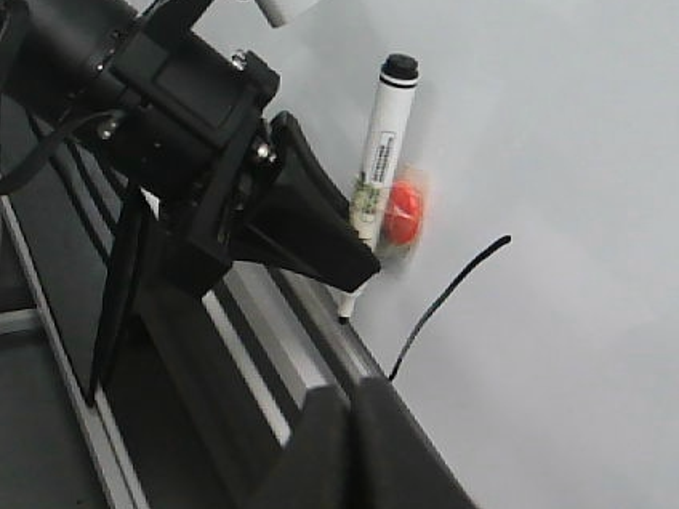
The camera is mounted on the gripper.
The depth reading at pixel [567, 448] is 30.0cm.
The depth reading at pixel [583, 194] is 27.7cm.
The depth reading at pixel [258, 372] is 50.2cm.
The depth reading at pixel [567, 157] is 28.0cm.
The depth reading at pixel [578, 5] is 26.5cm.
